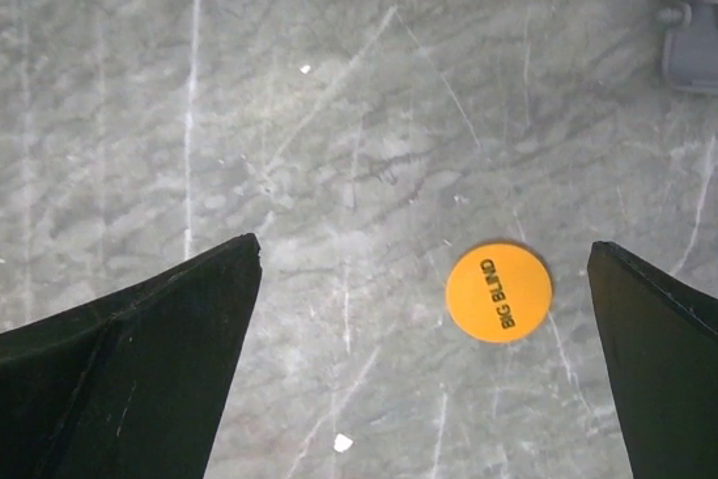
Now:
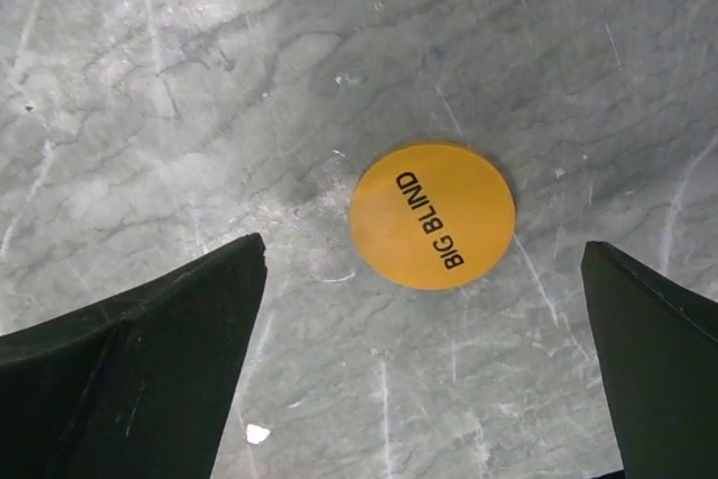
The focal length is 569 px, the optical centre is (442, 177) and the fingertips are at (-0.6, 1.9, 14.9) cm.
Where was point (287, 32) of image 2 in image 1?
[432, 167]
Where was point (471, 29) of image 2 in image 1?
[538, 179]
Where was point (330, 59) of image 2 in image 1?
[453, 185]
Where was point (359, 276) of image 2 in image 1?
[443, 327]
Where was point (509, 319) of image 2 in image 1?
[538, 373]
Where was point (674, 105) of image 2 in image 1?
[654, 239]
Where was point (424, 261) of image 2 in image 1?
[489, 320]
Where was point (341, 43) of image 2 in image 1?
[462, 177]
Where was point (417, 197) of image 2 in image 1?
[492, 276]
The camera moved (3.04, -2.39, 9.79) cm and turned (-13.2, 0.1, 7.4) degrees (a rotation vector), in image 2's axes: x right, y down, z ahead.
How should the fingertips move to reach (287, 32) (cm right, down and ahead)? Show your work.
In image 1: (432, 167)
Lens distortion: small
Corrected for the turn = (432, 167) rotated by (13.2, -0.1, -7.4) degrees = (421, 35)
Shift in x = 421 - 287 = 134 px
Pixels from centre = 421 - 442 = -21 px
Depth = (focal length · move right - pixels from centre · move ahead) / shift = (569 · 3.04 - (-21) · 9.79) / 134 = (1729.76 - (-205.59)) / 134 = 1935.35 / 134 = 14.4 cm
Right of the camera = (x - centre x) · depth / focal length = (287 - 442) · 14.4 / 569 = -3.9 cm
Down from the camera = (y - centre y) · depth / focal length = (32 - 177) · 14.4 / 569 = -3.7 cm
Offset = (right, down, depth) - fingertips = (-3.9, -3.7, 14.4) - (-0.6, 1.9, 14.9) = (-3.3, -5.6, -0.5) cm
Between the fingers? no
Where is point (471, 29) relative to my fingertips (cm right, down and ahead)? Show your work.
In image 1: (538, 179)
Lens distortion: small
Corrected for the turn = (538, 179) rotated by (13.2, -0.1, -7.4) degrees = (531, 33)
Shift in x = 531 - 471 = 60 px
Pixels from centre = 531 - 442 = 89 px
Depth = (focal length · move right - pixels from centre · move ahead) / shift = (569 · 3.04 - 89 · 9.79) / 60 = (1729.76 - 871.31) / 60 = 858.45 / 60 = 14.3 cm
Right of the camera = (x - centre x) · depth / focal length = (471 - 442) · 14.3 / 569 = 0.7 cm
Down from the camera = (y - centre y) · depth / focal length = (29 - 177) · 14.3 / 569 = -3.7 cm
Offset = (right, down, depth) - fingertips = (0.7, -3.7, 14.3) - (-0.6, 1.9, 14.9) = (1.3, -5.6, -0.6) cm
Between the fingers? no
